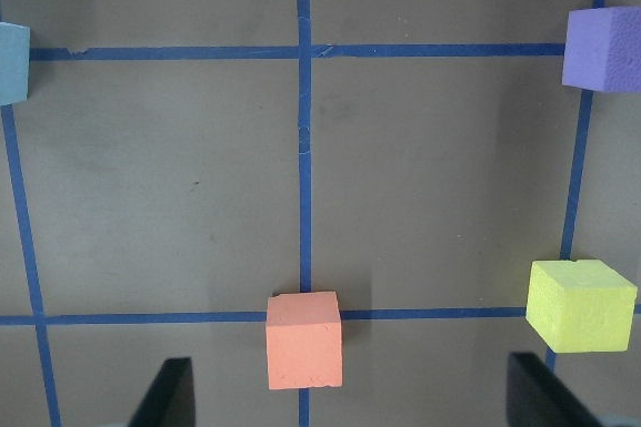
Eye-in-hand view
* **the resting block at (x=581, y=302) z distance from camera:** 0.416 metres
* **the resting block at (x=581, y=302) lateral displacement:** right by 0.206 metres
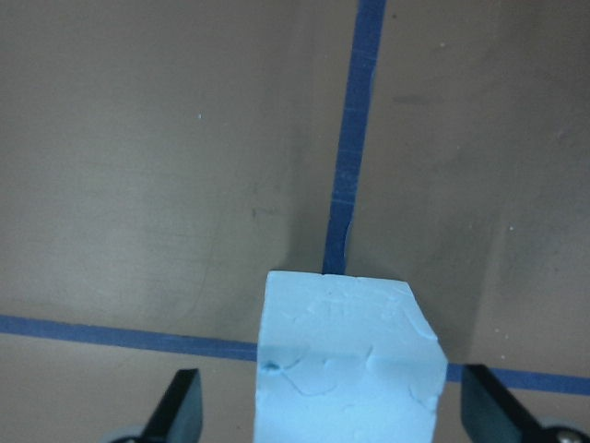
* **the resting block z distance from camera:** 0.133 metres
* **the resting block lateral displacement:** right by 0.006 metres
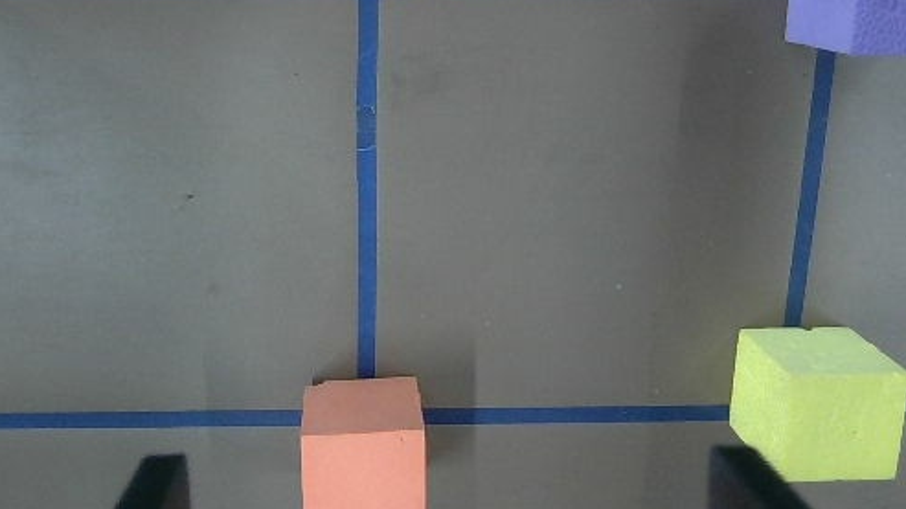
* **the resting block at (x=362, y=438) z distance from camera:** 0.417 metres
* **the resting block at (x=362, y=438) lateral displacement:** left by 0.023 metres
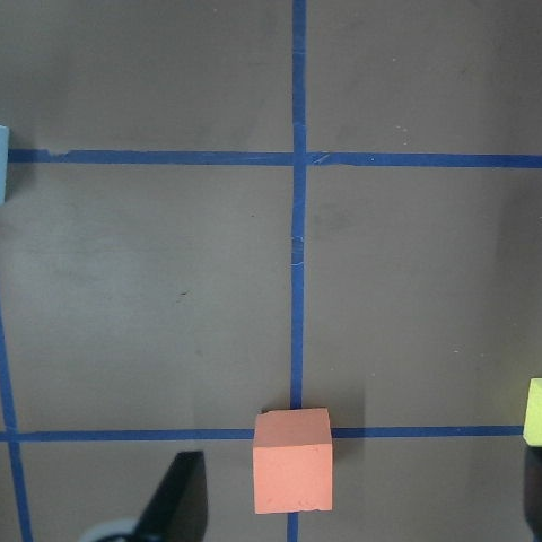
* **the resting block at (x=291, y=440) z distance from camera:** 0.409 metres
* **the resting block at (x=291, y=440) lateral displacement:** left by 0.038 metres
